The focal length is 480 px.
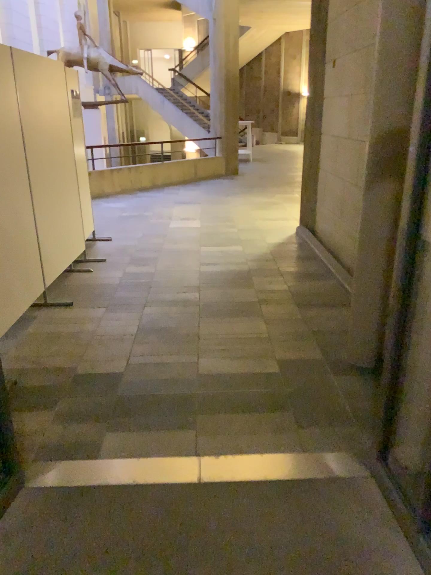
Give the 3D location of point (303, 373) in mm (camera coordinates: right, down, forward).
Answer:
(533, 552, 2871)

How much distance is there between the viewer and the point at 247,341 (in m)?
3.28

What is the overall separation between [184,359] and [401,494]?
1.52 metres

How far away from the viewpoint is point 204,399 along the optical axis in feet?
8.59

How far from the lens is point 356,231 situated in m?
2.71

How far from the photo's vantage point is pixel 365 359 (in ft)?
9.55

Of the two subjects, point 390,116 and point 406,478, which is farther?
point 390,116

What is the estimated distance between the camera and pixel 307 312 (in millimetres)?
3709

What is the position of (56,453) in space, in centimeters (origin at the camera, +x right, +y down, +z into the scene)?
(-74, 80, 221)

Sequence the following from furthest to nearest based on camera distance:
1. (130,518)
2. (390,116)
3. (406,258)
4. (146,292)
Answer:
1. (146,292)
2. (390,116)
3. (130,518)
4. (406,258)

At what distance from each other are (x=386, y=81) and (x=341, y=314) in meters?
1.77

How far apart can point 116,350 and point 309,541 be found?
1811 mm

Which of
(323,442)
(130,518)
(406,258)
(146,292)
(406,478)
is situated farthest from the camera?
(146,292)

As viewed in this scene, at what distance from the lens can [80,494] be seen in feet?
6.49

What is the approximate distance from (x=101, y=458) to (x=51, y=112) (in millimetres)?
3078

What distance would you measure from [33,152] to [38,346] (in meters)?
1.52

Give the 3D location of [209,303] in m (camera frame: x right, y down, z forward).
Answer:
(-0.05, 0.18, 3.92)

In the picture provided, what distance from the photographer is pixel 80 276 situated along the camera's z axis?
181 inches

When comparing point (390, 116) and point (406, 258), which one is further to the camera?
point (390, 116)

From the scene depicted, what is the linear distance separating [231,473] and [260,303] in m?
1.96

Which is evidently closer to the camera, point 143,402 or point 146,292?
point 143,402

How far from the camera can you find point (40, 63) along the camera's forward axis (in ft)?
12.5

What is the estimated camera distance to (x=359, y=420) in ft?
7.87
